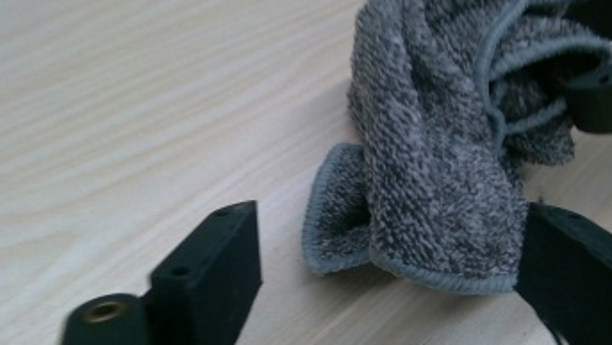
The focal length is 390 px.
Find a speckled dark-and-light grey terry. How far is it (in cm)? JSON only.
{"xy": [418, 206], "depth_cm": 11.9}
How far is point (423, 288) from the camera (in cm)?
15.0
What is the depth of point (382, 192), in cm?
12.2
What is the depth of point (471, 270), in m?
0.122
